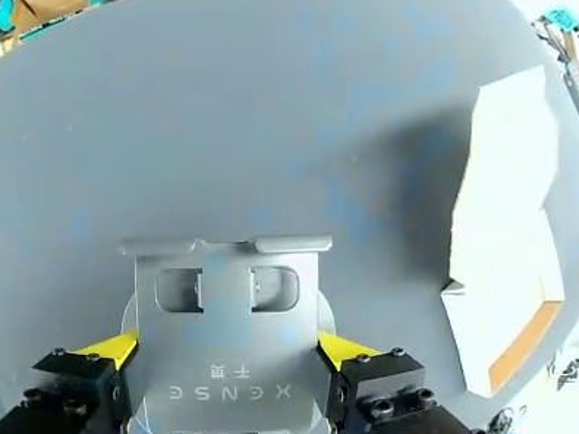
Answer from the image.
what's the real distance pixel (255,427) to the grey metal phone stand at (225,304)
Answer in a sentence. I'd say 0.052 m.
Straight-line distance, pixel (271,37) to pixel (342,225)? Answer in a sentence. They're about 0.212 m apart.
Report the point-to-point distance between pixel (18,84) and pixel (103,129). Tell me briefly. ~0.152 m
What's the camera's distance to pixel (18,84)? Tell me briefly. 0.229 m.
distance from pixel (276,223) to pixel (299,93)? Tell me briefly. roughly 0.133 m
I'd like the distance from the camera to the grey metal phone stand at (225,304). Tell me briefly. About 0.088 m from the camera.
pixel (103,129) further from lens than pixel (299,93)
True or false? false
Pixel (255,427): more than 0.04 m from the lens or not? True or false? true
